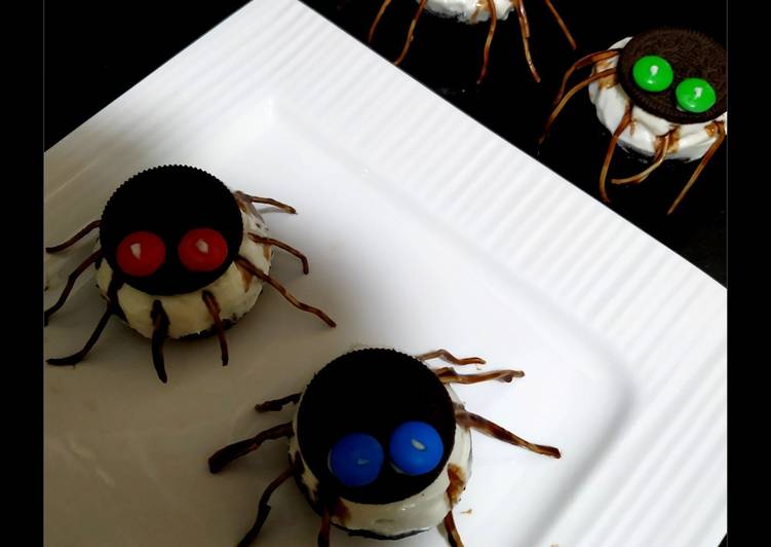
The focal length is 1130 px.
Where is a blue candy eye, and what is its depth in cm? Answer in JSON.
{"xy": [356, 460], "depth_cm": 30.2}
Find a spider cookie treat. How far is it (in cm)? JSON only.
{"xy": [378, 444], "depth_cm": 30.3}
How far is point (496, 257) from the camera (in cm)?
38.1
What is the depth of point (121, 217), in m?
0.34
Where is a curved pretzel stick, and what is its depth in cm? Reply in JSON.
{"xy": [500, 432], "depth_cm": 34.3}
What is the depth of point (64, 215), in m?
0.38
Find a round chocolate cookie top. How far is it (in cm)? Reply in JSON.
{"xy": [374, 421], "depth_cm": 30.9}
